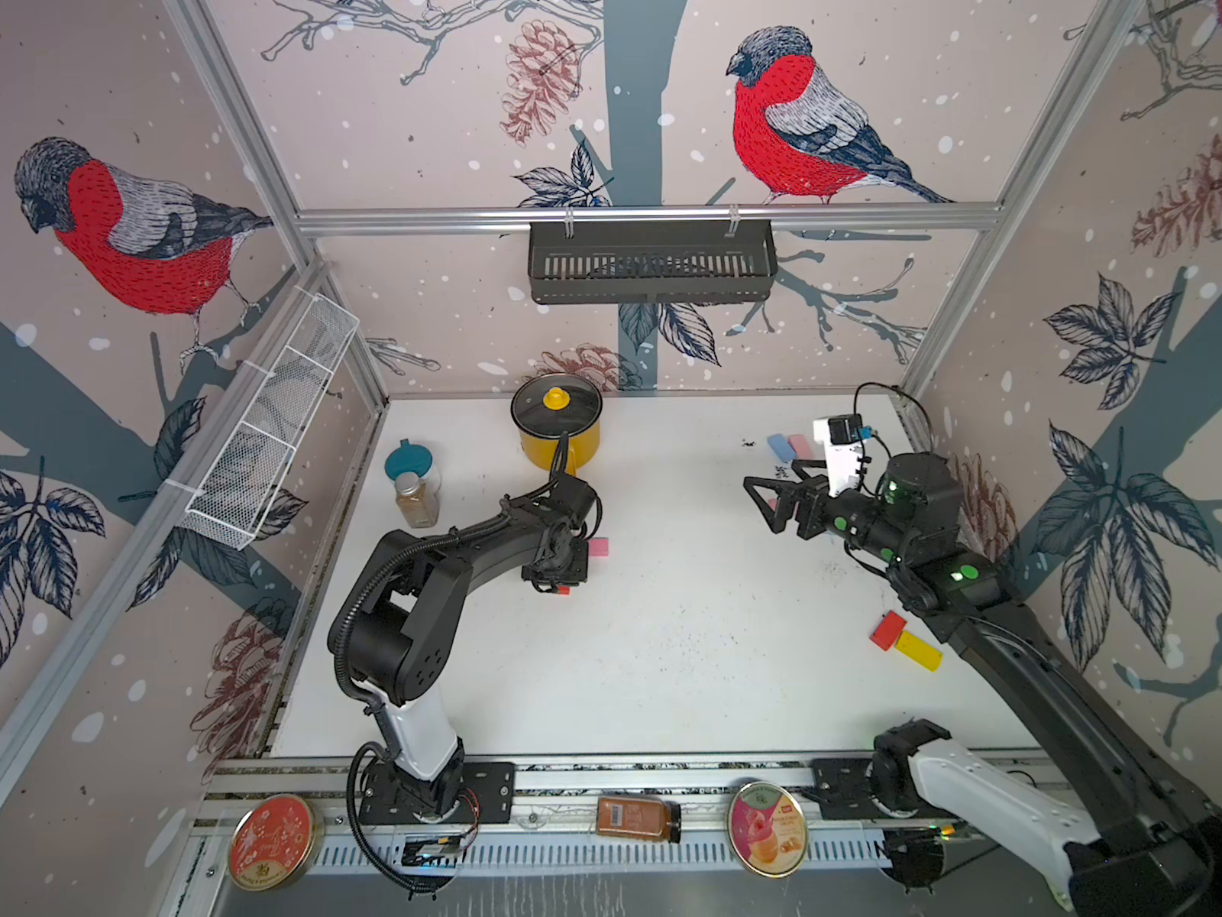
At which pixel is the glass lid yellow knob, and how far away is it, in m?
(550, 405), 1.035 m
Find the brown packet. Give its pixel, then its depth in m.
(628, 815), 0.693 m
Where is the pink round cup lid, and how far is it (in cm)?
(768, 826), 69.0 cm
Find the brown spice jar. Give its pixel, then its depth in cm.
(415, 498), 96.2 cm
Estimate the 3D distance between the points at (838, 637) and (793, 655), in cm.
8.3
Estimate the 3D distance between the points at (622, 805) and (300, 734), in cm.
48.0
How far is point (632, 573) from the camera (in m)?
0.96
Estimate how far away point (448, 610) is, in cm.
48.7
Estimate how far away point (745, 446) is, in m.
1.15
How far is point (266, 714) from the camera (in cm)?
86.5
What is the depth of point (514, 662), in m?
0.86
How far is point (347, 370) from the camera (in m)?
1.17
